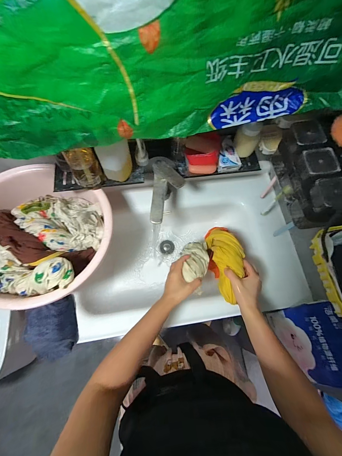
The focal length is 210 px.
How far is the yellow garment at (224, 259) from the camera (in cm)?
57.5
